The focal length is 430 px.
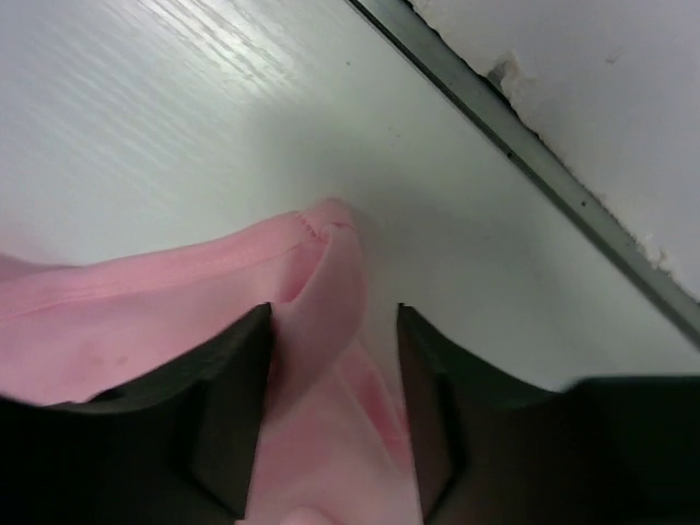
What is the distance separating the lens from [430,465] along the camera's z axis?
8.7 centimetres

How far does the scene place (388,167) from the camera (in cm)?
14.8

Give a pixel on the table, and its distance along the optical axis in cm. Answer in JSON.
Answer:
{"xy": [165, 132], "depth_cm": 14.2}

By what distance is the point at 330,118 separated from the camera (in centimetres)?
14.0

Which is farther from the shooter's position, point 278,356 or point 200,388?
point 278,356

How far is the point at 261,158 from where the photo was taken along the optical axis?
0.146 meters

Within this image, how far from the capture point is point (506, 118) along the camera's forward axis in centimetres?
13.9

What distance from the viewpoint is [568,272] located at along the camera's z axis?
0.551 ft

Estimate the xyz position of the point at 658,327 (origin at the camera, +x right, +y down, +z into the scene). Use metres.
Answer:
(0.130, 0.027, 0.180)

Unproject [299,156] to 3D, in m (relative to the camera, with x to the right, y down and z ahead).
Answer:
(-0.019, -0.036, 0.146)

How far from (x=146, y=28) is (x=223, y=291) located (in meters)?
0.090

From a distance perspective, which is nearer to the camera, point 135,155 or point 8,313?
point 135,155

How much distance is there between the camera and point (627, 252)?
0.537ft

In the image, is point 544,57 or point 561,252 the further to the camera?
point 561,252

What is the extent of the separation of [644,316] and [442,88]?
0.129 metres

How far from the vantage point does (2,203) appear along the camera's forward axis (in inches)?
6.05

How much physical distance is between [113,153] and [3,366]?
100 millimetres

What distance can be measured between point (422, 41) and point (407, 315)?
0.083m
